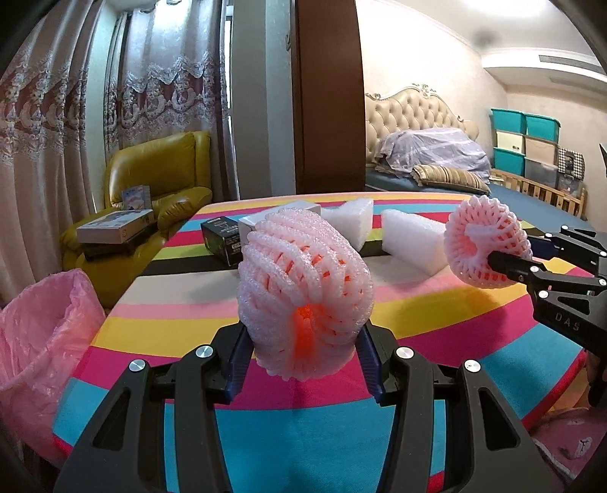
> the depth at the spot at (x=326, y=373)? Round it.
~11 centimeters
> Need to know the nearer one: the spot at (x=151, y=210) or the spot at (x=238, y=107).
The spot at (x=151, y=210)
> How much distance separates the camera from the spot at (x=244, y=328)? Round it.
~10 centimeters
